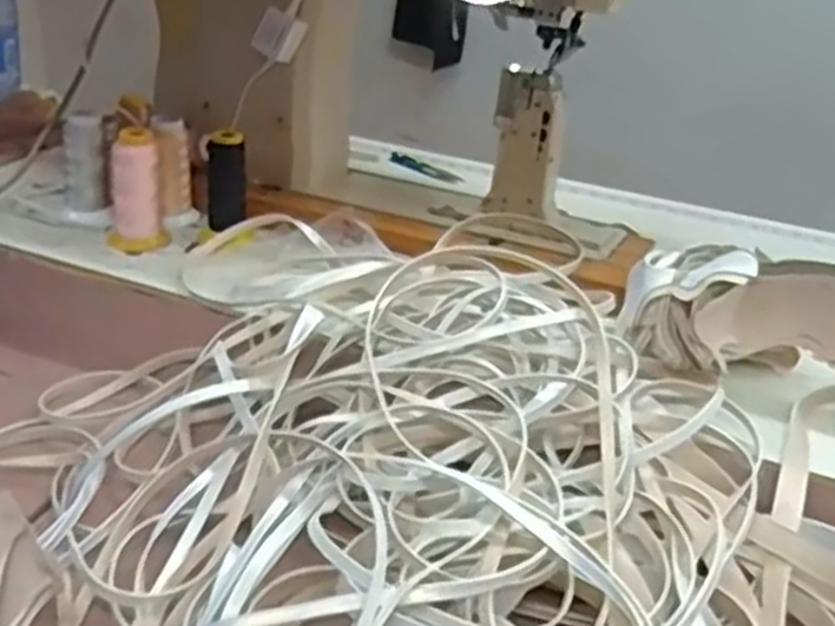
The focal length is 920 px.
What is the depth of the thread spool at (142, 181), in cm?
95.9
